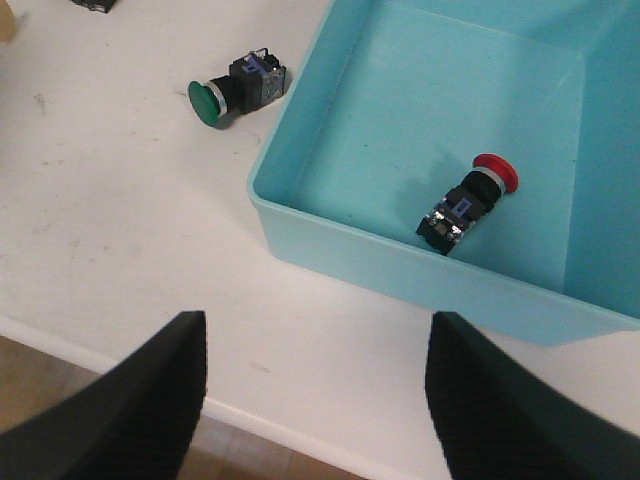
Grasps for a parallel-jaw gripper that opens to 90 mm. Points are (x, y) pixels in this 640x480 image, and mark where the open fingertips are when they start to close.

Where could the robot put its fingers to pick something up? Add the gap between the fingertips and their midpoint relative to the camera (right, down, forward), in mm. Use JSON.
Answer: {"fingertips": [[221, 64], [234, 143]], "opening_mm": 83, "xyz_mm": [-75, -106, 415]}

